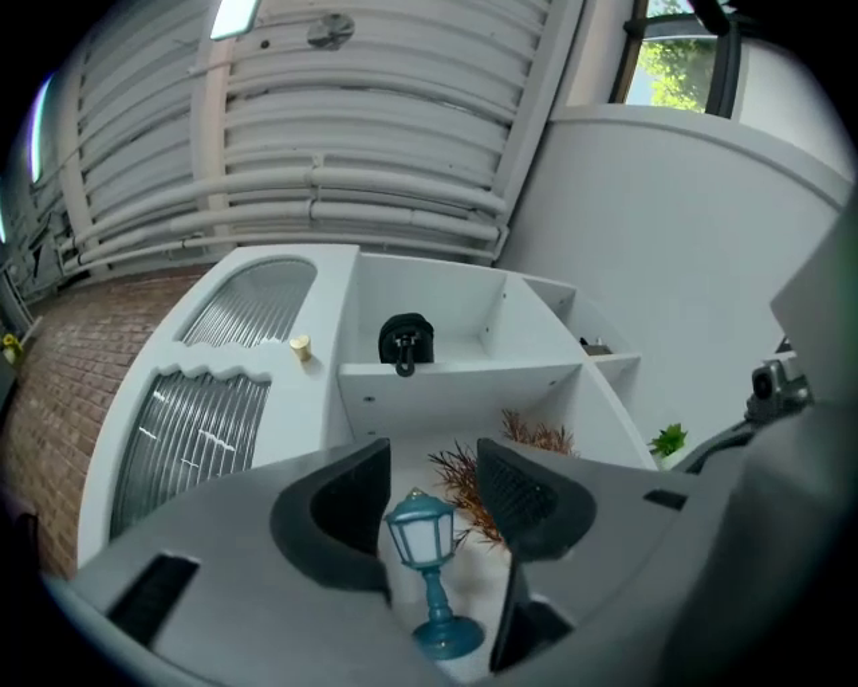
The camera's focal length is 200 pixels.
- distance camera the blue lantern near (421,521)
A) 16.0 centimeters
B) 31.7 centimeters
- A) 16.0 centimeters
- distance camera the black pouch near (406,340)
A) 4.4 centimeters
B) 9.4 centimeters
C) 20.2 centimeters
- C) 20.2 centimeters
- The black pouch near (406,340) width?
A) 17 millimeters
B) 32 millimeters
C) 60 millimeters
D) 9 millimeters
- C) 60 millimeters
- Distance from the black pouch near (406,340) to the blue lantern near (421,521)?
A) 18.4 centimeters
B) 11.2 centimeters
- A) 18.4 centimeters
